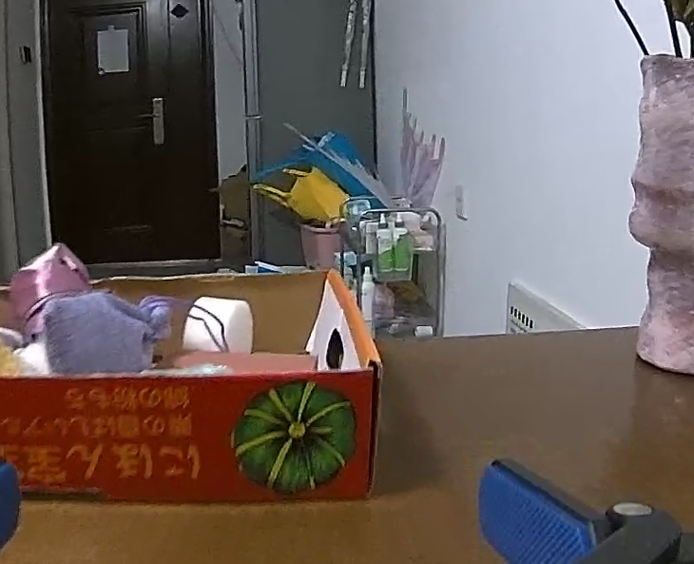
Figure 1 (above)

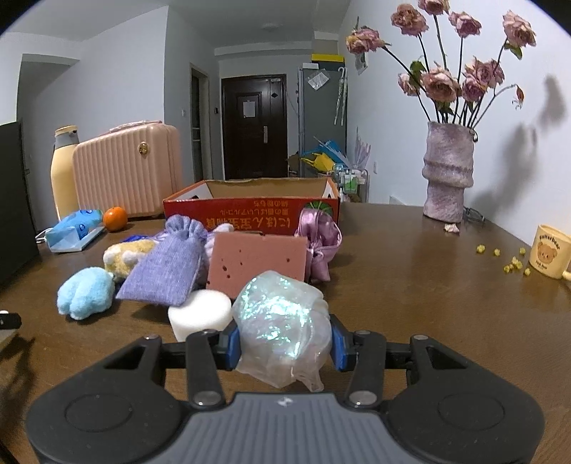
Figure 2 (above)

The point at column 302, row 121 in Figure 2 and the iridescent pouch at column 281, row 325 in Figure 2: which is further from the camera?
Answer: The point at column 302, row 121 in Figure 2.
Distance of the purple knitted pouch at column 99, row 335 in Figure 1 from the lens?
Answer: ~0.357 metres.
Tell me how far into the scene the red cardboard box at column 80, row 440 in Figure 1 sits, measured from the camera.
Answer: ~0.315 metres.
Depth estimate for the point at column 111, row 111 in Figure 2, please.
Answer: ~2.210 metres.
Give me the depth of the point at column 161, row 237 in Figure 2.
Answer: ~0.317 metres.
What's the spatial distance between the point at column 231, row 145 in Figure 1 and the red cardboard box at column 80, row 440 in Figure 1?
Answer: ~4.473 metres.
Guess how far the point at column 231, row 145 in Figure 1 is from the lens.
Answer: ~4.631 metres.
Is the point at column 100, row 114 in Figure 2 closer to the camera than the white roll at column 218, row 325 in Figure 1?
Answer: Nope.
